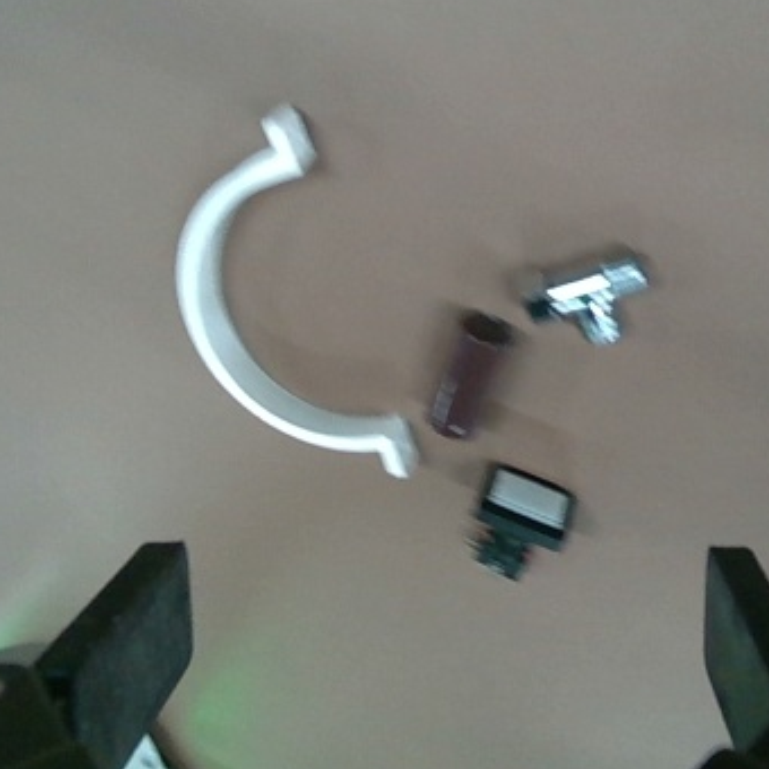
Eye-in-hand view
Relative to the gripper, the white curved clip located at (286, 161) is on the left.
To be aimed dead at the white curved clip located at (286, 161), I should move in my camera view up.
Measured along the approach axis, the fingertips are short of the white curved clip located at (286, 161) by two hundred sixty-six millimetres.
